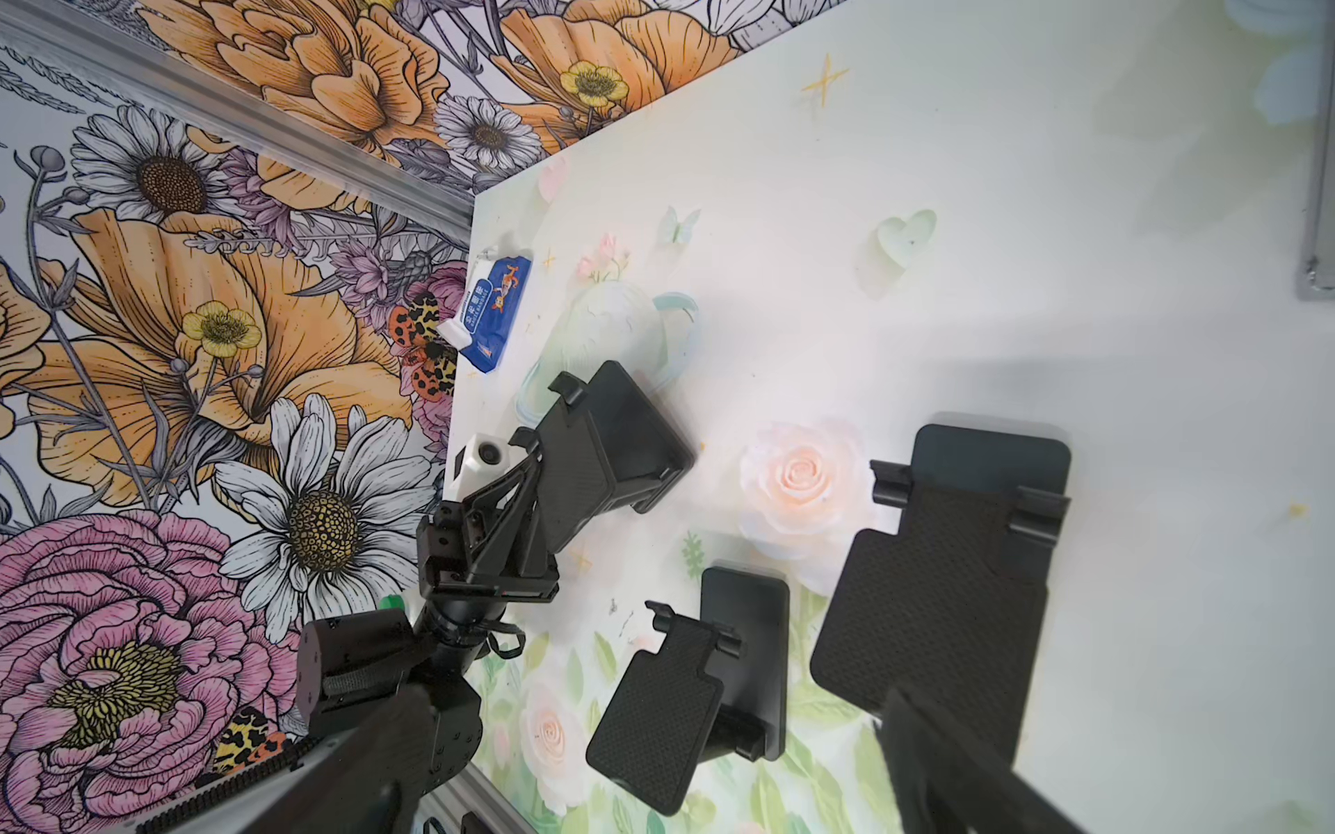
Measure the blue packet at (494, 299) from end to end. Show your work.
Actual size ≈ 13.5 cm
Edges: (463, 355), (518, 257)
Size in the image = √((518 − 463)² + (355 − 257)²) = 112 px
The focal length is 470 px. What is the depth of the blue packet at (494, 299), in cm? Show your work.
Depth = focal length × actual size ÷ size in the image = 470 × 13.5 ÷ 112 = 56.7 cm
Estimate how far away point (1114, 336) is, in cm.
23.2
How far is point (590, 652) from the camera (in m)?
0.455
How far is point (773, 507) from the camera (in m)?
0.343
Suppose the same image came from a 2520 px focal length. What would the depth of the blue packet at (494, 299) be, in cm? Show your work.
Depth = focal length × actual size ÷ size in the image = 2520 × 13.5 ÷ 112 = 303.8 cm
